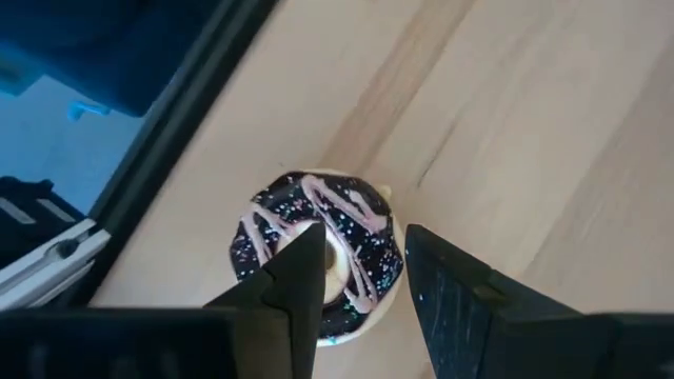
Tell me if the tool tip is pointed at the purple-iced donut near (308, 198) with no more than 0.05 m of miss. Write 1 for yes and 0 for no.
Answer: 1
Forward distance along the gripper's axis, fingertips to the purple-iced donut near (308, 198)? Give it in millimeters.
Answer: 48 mm
